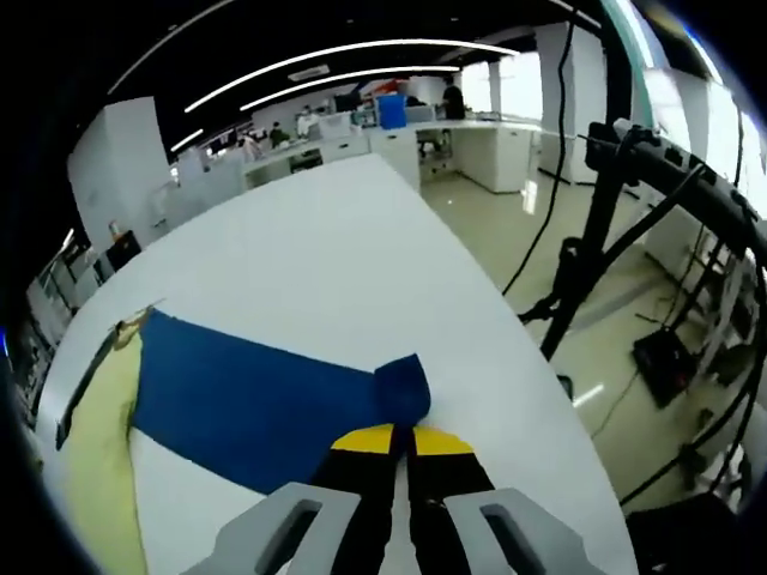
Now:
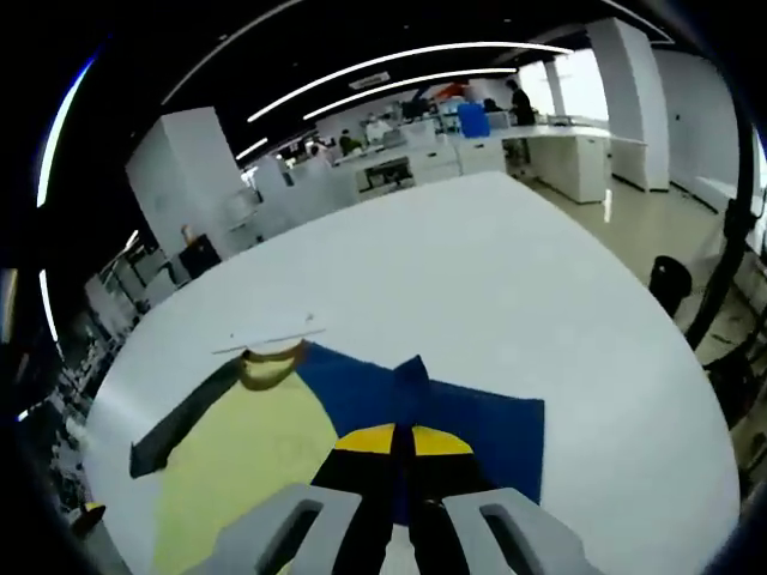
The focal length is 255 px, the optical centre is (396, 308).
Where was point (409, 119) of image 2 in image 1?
[340, 112]
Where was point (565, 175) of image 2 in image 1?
[484, 167]
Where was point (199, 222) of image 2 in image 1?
[126, 217]
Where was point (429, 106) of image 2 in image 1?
[364, 100]
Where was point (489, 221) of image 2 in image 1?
[332, 195]
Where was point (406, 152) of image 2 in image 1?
[320, 144]
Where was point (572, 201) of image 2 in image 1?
[488, 192]
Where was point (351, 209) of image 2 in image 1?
[242, 197]
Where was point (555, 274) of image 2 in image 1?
[353, 229]
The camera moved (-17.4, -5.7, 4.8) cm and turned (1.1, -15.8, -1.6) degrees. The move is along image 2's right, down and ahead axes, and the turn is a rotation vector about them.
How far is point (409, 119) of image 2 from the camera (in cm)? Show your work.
Same point in image 1: (340, 112)
Lens distortion: too large to triangulate
Estimated depth ≈ 448.2 cm
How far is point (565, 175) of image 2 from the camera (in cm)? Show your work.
Same point in image 1: (484, 167)
Lens distortion: too large to triangulate
Estimated depth ≈ 196.3 cm
